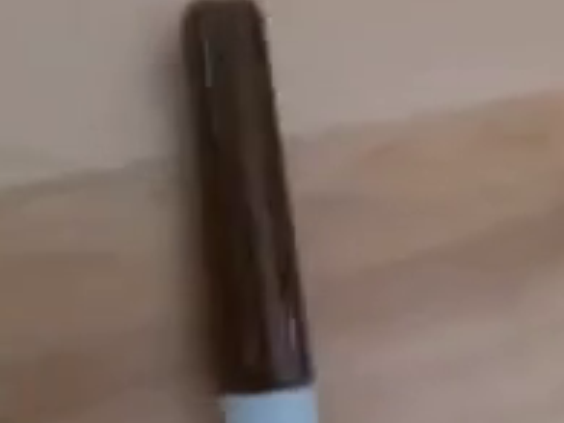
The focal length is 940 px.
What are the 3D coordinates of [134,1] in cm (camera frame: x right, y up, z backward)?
(-1.8, 2.5, -11.9)

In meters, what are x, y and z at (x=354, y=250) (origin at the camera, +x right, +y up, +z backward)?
(0.010, -0.005, -0.126)

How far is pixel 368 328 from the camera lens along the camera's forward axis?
125 millimetres

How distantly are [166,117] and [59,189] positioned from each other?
0.053 feet

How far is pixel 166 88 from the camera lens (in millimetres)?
119

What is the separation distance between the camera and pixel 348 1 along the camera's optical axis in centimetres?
13.0

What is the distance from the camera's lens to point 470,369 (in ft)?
0.425

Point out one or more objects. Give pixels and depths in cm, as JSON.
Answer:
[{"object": "brown marker", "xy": [250, 215], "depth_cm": 11.4}]

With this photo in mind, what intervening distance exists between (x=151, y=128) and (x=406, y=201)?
36 mm

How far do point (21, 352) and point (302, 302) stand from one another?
3.4 centimetres

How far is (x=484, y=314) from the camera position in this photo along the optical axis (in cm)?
13.1

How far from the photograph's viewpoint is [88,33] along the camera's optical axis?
117 mm

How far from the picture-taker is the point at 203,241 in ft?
0.387

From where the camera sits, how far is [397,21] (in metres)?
0.132

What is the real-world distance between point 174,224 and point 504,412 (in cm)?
5.4
